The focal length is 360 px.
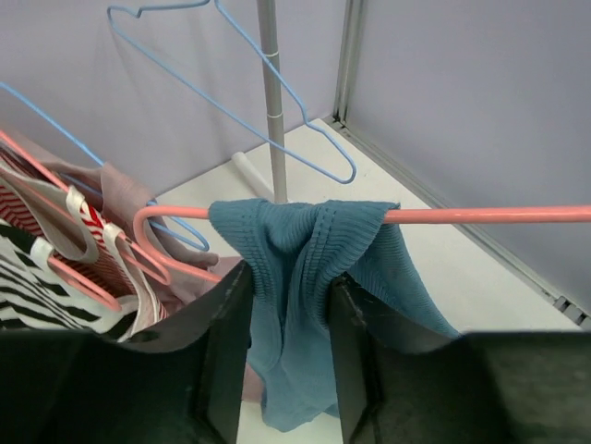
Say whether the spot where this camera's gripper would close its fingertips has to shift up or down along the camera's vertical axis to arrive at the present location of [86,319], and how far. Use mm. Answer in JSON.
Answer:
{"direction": "down", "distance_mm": 72}

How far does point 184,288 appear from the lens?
1.447ft

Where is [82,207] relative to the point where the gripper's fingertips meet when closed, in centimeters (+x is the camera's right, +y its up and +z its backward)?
(-16.6, 3.3, -13.1)

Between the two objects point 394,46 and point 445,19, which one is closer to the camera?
point 445,19

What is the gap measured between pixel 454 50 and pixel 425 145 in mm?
208

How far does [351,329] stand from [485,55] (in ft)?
2.164

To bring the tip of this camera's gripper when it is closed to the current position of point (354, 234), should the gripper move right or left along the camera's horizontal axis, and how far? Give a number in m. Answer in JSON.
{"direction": "right", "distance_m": 0.020}

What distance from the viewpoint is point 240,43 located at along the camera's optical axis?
642mm

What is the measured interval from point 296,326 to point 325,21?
2.432 ft

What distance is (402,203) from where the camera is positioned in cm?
76.2

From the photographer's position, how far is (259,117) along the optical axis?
0.799m

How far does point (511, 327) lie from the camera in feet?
1.981

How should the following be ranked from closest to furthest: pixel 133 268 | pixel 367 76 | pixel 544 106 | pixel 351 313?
1. pixel 351 313
2. pixel 133 268
3. pixel 544 106
4. pixel 367 76

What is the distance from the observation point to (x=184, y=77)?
0.618 metres

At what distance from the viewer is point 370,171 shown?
815 mm

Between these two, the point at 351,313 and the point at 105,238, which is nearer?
the point at 351,313

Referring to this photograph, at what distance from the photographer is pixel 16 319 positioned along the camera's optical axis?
0.550 meters

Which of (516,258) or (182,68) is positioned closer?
(182,68)

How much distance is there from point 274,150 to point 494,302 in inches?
18.32

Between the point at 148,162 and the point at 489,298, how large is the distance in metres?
0.679

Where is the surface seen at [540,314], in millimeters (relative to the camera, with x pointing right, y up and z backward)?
(424, -155, -619)

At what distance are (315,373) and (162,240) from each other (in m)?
0.233

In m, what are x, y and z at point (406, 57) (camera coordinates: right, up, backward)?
(0.220, 0.334, -0.714)

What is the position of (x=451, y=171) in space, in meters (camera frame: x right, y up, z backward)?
(0.330, 0.115, -0.768)

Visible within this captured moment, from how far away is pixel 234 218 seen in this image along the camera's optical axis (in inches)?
5.14

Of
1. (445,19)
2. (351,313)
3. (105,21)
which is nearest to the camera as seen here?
(351,313)

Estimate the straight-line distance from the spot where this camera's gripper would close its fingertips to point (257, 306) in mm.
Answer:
21
